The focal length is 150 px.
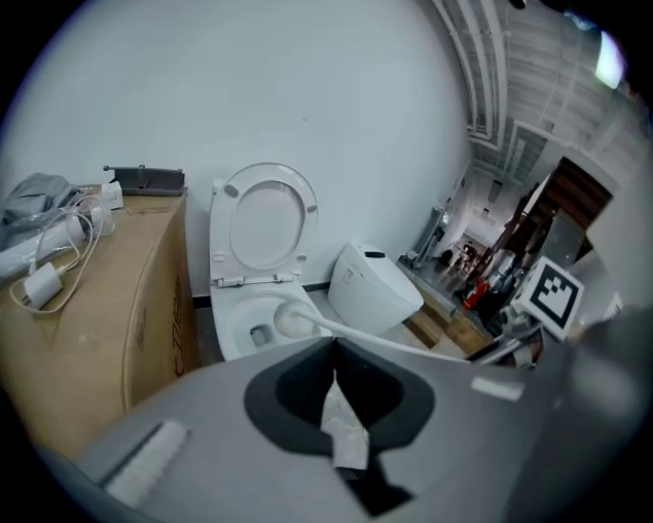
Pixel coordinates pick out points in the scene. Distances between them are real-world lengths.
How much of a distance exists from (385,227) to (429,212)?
111.8cm

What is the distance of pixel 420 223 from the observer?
192.0cm

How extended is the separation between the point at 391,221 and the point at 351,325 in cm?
102.7

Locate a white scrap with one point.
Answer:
(341,425)

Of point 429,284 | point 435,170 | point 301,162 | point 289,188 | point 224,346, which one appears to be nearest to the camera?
point 224,346

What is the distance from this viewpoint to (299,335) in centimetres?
36.5

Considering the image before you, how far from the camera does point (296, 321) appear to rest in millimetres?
369

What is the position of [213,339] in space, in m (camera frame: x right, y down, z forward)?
(-0.586, 0.400, 0.656)

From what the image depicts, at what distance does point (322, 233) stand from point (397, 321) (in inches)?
30.40

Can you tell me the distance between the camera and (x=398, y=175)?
109.7 cm

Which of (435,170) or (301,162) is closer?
(301,162)

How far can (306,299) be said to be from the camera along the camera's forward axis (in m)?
0.628

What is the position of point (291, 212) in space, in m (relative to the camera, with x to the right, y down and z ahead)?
(-0.122, -0.171, 0.522)

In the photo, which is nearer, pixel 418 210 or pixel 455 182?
pixel 418 210

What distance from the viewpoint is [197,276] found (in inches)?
25.83

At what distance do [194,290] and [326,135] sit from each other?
1.036m

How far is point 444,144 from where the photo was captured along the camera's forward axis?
1249mm

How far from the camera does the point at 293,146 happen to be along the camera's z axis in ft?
1.936
